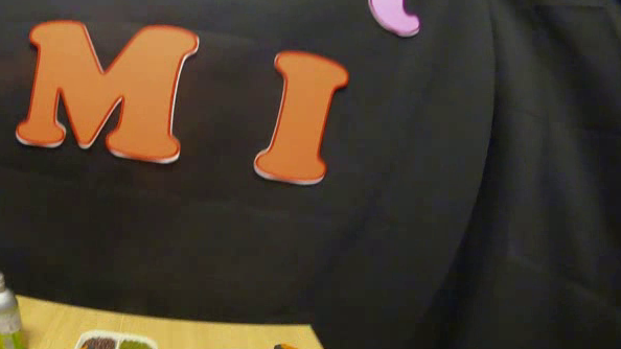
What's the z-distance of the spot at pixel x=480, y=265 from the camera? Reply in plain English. As far as I can tell, the spot at pixel x=480, y=265 is 33.8 inches from the camera.
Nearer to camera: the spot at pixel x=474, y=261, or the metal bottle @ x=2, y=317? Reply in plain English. Between the spot at pixel x=474, y=261 and the metal bottle @ x=2, y=317, the one closer to the camera is the metal bottle @ x=2, y=317.
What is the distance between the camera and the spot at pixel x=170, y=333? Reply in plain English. Measured from the camera, the spot at pixel x=170, y=333 is 22.8 inches away.
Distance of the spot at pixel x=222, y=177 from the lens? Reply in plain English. In camera coordinates, the spot at pixel x=222, y=177 has a depth of 26.1 inches.
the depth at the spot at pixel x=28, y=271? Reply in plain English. As far as I can tell, the spot at pixel x=28, y=271 is 22.7 inches from the camera.
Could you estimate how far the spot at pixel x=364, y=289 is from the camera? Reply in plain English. The image puts the spot at pixel x=364, y=289 at a depth of 32.7 inches.
